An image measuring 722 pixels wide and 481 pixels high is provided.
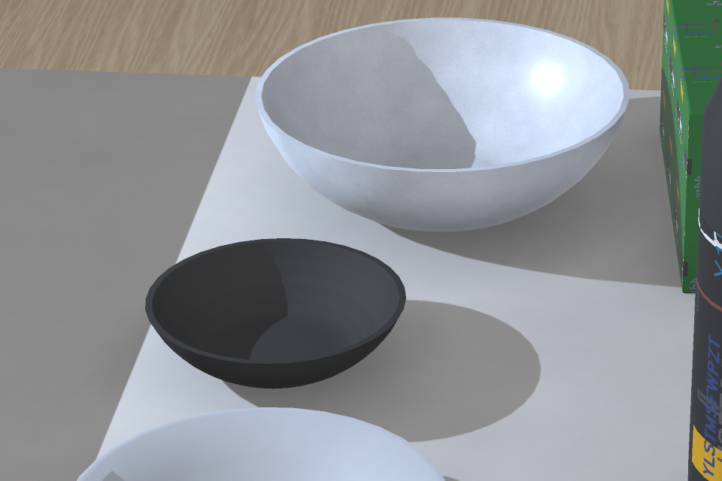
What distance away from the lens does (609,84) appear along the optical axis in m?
1.31

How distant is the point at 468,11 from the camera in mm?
3323

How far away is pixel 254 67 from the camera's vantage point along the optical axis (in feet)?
10.45

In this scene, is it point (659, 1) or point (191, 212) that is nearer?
point (191, 212)

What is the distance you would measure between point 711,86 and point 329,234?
0.20m

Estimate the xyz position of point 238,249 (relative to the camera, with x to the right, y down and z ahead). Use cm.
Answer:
(-5.5, 0.4, 120.8)

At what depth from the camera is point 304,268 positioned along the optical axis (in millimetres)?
1209

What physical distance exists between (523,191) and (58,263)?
22.1 cm

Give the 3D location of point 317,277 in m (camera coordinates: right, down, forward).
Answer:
(-0.020, 0.017, 1.206)

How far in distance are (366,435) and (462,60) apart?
33.8cm

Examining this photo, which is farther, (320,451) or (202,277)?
(202,277)

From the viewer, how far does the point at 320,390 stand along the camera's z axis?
1.15m

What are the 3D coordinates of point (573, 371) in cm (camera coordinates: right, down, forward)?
(9.2, 5.7, 116.0)

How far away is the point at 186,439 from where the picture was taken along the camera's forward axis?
42.70 inches

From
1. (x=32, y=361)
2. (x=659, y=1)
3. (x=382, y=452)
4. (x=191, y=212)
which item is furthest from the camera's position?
(x=659, y=1)

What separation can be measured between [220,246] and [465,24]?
227mm

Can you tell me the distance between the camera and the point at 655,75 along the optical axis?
3139 millimetres

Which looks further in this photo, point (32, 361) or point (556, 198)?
point (556, 198)

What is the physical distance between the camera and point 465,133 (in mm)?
1356

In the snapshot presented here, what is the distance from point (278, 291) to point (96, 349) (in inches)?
3.41

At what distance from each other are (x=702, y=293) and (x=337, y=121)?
16.06 inches

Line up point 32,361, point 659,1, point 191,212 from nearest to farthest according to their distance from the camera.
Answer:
point 32,361, point 191,212, point 659,1

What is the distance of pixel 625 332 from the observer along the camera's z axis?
1189 mm
